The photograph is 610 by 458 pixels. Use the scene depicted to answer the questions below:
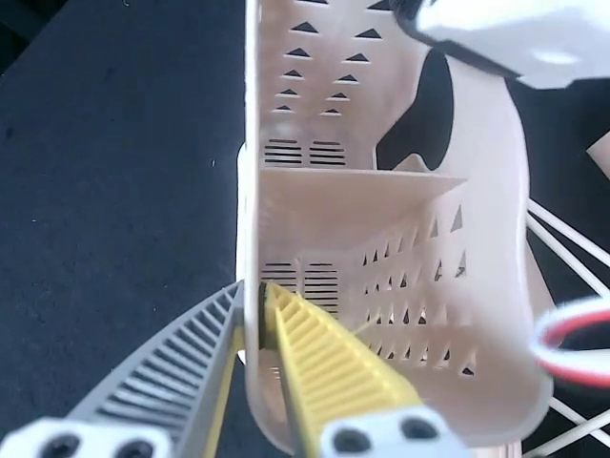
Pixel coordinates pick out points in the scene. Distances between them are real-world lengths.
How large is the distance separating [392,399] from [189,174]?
26.5cm

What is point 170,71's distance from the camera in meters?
0.332

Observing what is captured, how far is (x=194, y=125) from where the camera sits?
32.2 cm

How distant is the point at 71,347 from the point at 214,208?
155 millimetres

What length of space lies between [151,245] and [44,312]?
106 millimetres

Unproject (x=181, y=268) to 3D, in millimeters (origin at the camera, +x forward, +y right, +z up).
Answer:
(315, -82, -33)

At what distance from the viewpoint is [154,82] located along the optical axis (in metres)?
0.334

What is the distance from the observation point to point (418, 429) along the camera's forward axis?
7.7 cm

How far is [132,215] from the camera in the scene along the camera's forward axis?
0.329 m

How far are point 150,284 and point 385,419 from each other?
0.272m

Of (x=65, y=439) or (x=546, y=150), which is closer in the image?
(x=65, y=439)

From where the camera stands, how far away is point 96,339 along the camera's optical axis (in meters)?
0.327

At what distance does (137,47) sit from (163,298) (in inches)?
7.69

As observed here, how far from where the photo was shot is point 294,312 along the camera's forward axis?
11.7 cm

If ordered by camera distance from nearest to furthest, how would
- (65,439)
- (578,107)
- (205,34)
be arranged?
(65,439), (578,107), (205,34)

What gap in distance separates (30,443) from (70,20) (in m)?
0.383

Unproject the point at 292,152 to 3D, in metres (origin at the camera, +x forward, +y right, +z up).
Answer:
(0.287, -0.002, 0.047)

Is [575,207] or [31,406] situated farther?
[31,406]

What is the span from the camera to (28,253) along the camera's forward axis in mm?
351

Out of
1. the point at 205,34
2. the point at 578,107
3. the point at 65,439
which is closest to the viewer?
the point at 65,439

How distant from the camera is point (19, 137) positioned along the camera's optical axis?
0.363 metres

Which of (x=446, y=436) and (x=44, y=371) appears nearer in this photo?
(x=446, y=436)

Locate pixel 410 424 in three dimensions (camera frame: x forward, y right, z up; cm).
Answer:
(7.8, 2.1, -3.6)
